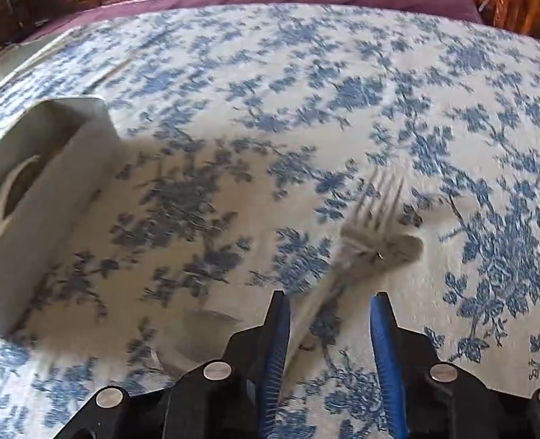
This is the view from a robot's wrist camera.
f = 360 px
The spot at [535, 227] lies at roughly 0.20 metres from the camera.
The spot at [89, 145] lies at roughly 0.26 metres from the camera.
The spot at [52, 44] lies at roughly 0.63 metres from the camera.
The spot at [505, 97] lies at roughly 0.30 metres from the camera.
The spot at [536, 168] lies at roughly 0.24 metres from the camera.
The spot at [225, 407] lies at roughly 0.07 metres from the camera.
